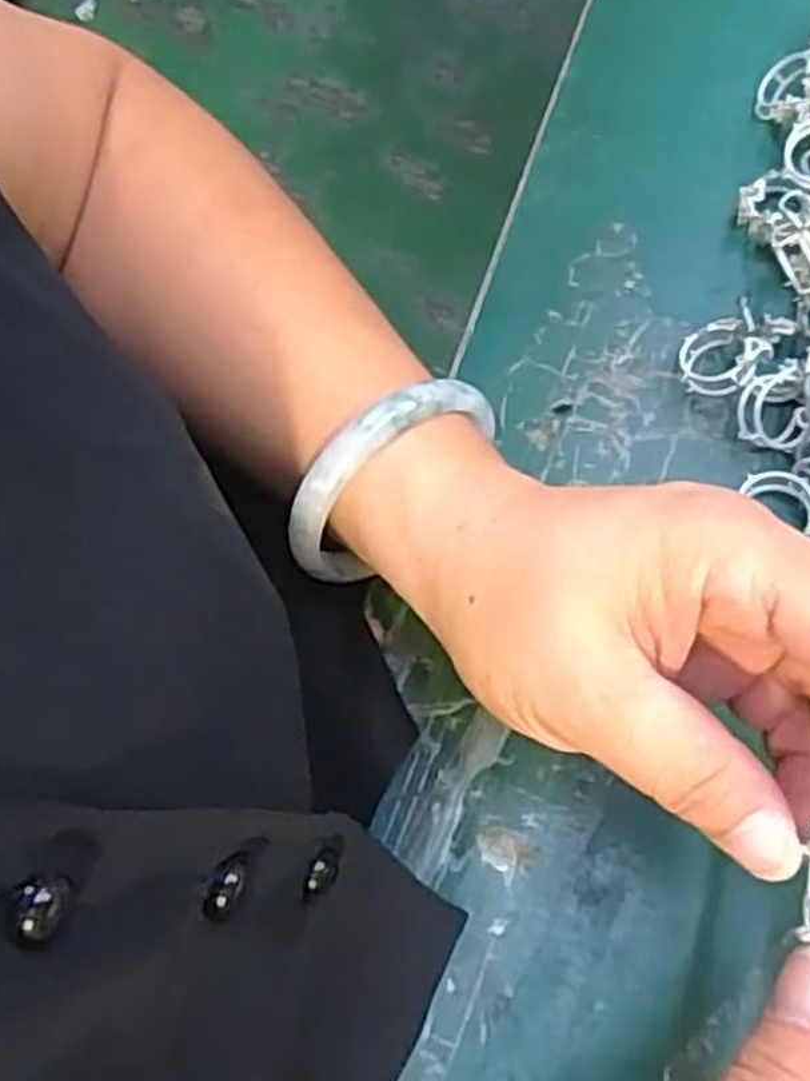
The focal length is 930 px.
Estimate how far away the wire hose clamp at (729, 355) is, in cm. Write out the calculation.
Opposite edges: (680, 384), (780, 321)
Physical size ≈ 3.9 cm
Size in the image = sqrt((780 - 680)^2 + (384 - 321)^2) = 118 px
Distance from the camera = focal length * physical size / size in the image = 930 * 3.9 / 118 = 30.7 cm
